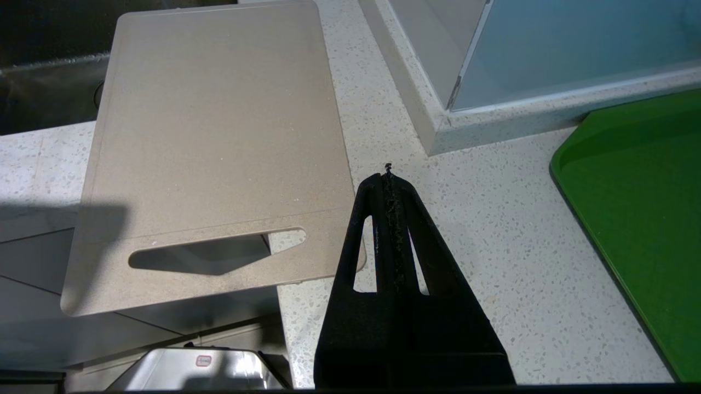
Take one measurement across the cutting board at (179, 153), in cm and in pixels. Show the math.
Physical size ≈ 25.0 cm
Opposite edges: (88, 166), (341, 130)
Apparent size = √((341 − 88)² + (166 − 130)²) = 256 px
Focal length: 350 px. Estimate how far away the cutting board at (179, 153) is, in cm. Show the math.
Depth = focal length × physical size ÷ apparent size = 350 × 25.0 ÷ 256 = 34.2 cm
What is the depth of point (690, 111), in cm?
35.9
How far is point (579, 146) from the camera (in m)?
0.344
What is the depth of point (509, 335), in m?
0.272
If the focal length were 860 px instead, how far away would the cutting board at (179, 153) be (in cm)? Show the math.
Depth = focal length × physical size ÷ apparent size = 860 × 25.0 ÷ 256 = 84.0 cm
